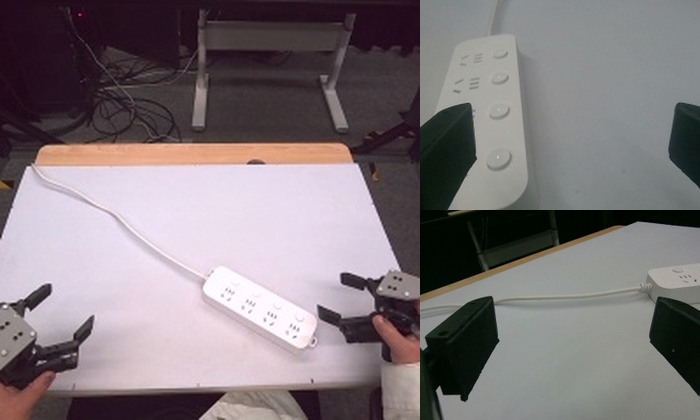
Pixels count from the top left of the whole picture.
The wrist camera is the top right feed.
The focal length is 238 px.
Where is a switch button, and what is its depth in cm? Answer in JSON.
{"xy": [498, 159], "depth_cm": 14.2}
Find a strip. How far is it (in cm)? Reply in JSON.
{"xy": [485, 127], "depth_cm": 16.3}
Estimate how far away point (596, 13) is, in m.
0.356
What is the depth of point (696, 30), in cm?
28.8
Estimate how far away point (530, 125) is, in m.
0.205
